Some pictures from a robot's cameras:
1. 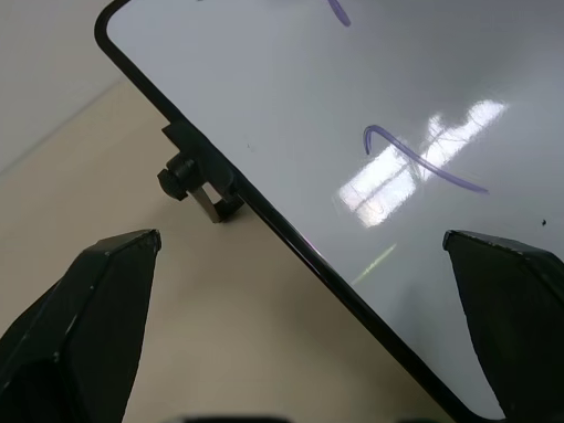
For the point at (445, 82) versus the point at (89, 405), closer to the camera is the point at (89, 405).
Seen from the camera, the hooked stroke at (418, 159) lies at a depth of 14.4 cm.
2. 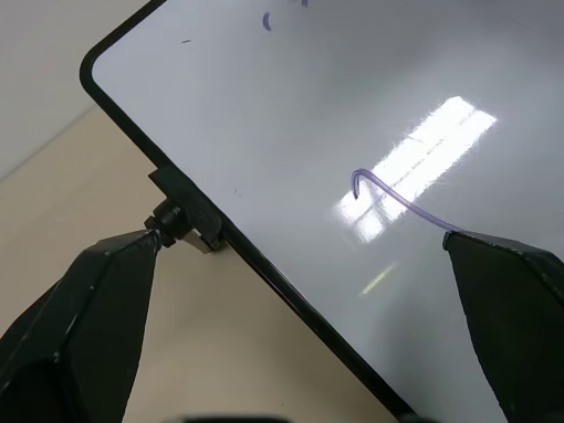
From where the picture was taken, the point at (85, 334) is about 6.3 cm away.
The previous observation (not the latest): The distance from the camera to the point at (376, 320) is 13.1 cm.
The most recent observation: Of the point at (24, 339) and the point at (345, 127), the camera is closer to the point at (24, 339).
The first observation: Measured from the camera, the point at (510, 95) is 14.7 cm away.
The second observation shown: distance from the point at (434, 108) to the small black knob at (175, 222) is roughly 9.8 cm
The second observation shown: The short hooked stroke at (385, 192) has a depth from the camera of 14.6 cm.
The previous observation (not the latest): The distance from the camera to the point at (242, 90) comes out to 15.7 cm.
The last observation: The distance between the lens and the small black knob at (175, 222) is 14.6 cm.
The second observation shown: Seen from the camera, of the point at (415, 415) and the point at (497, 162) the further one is the point at (497, 162).
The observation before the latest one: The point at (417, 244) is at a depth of 13.6 cm.
